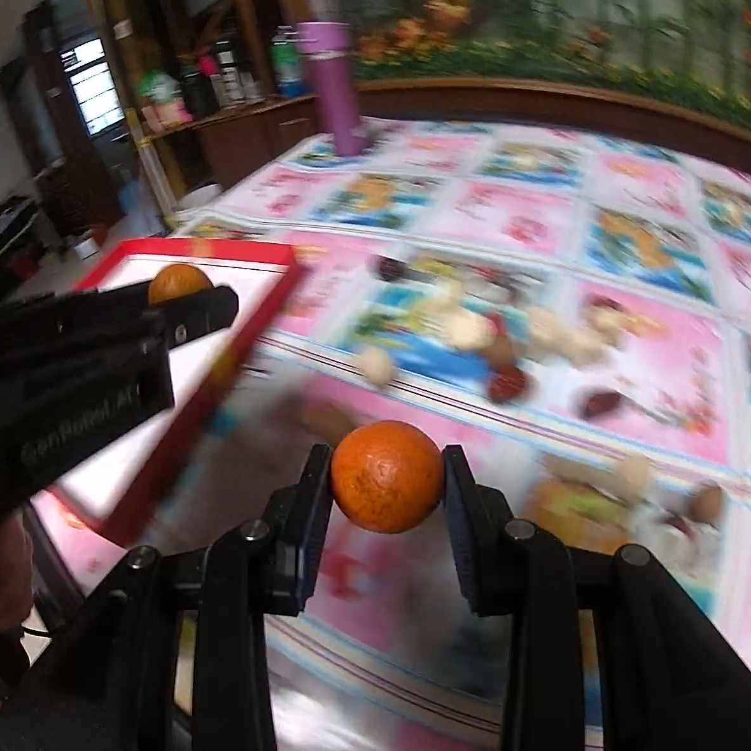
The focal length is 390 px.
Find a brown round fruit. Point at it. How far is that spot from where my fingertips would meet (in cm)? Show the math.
Where the fingertips would meet: at (389, 461), depth ≈ 12.9 cm
Brown round fruit: at (386, 468), depth ≈ 10.4 cm
Ahead = object depth − fingertip depth = 10.4 − 12.9 = -2.5 cm
Right of the fingertips ≈ -0.1 cm
Down from the fingertips ≈ -0.5 cm
Straight-line distance = √(ahead² + right² + down²) = √((-2.5)² + (-0.1)² + (-0.5)²) = 2.6 cm
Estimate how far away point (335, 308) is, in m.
0.291
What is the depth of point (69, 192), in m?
2.619
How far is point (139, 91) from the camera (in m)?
1.365
